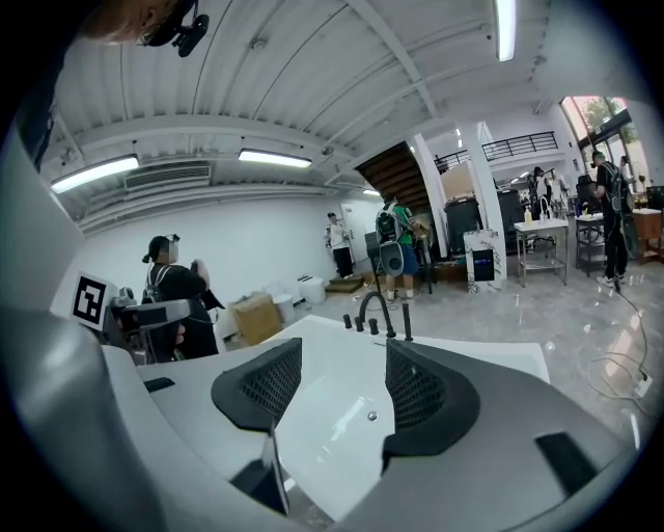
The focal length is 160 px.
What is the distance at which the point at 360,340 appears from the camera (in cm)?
83.9

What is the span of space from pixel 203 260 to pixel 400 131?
4.268m

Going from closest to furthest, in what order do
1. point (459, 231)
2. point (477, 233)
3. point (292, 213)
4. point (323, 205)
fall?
point (477, 233)
point (459, 231)
point (292, 213)
point (323, 205)

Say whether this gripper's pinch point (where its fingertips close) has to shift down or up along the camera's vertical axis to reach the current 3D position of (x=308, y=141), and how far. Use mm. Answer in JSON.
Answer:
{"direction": "up", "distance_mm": 1902}

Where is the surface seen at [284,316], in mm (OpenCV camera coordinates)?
(-948, 947, 2663)

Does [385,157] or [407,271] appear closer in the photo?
[407,271]

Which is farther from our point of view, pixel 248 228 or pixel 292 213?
pixel 292 213

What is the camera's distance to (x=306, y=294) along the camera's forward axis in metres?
3.363

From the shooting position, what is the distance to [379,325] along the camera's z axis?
1.901 metres

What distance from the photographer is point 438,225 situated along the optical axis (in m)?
2.499

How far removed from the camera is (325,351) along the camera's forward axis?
2.698ft

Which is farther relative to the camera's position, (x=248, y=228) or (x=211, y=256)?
(x=248, y=228)

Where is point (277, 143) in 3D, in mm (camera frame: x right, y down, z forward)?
(-955, -1908, 2052)

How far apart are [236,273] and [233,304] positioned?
0.677 m

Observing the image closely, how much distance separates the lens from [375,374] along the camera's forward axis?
0.591m

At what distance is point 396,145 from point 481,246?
2.568 m

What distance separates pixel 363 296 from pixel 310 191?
2.712 meters

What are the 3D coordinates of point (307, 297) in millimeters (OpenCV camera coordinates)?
(-656, 746, 3367)

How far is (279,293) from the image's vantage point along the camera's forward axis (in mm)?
3001

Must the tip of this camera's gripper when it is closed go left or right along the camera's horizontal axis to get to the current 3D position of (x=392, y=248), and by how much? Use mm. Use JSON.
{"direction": "right", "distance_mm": 729}

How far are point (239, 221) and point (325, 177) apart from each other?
2.442 m

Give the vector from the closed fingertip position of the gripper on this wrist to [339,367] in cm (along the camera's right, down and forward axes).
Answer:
(1.8, 45.2, 57.8)

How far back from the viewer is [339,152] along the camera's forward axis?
251.7 centimetres

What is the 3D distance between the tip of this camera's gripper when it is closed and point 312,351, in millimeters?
883

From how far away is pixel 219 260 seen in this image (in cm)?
247.6

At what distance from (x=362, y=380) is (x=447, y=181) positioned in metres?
4.721

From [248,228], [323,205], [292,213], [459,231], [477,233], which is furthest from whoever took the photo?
[323,205]
